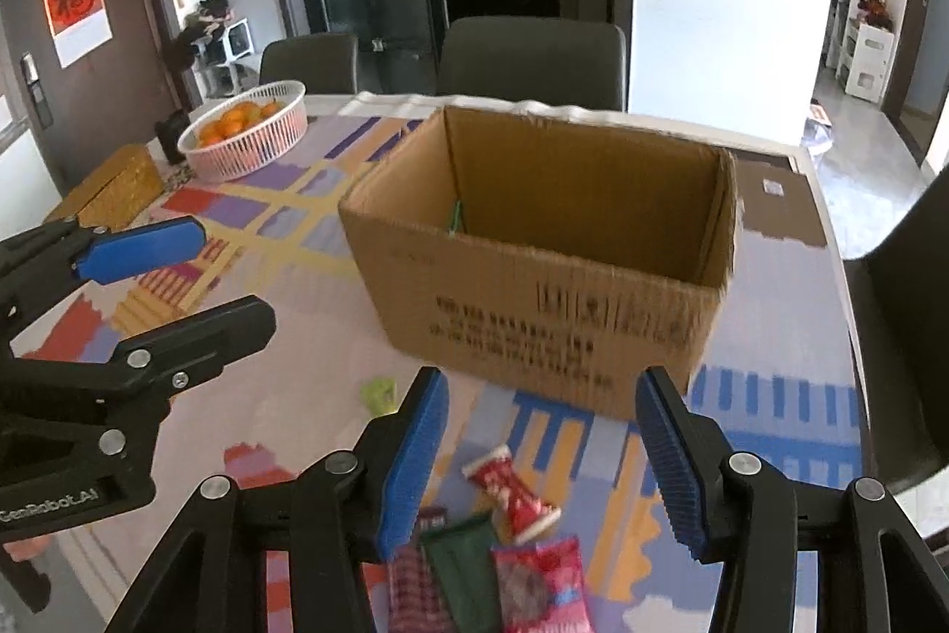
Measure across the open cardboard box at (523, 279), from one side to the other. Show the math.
Physical span: about 20.4 cm
Edge pixels: (492, 384), (572, 117)
Span in pixels = sqrt((572 - 492)^2 + (384 - 117)^2) = 279 px
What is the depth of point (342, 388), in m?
0.326
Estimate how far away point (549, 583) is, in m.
0.206
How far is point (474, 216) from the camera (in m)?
0.412
